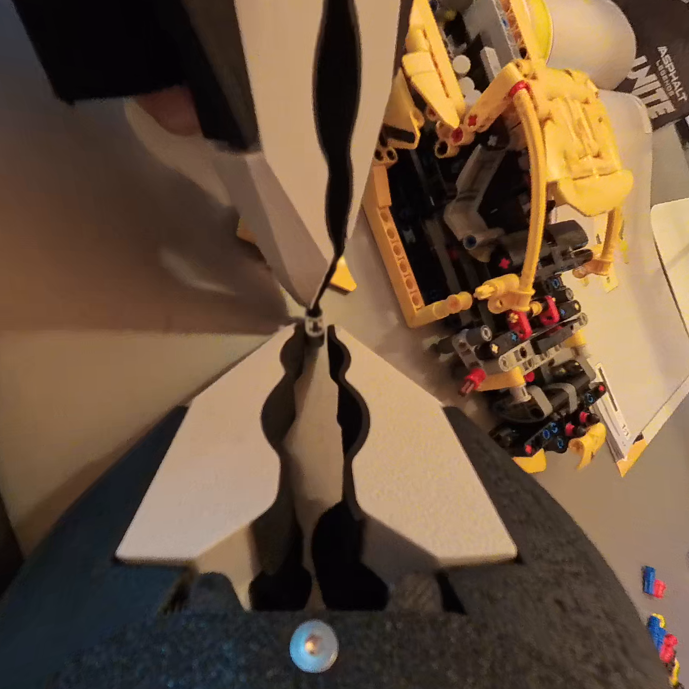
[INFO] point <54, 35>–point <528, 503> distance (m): 0.13
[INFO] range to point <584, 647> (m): 0.05
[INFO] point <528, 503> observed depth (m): 0.07
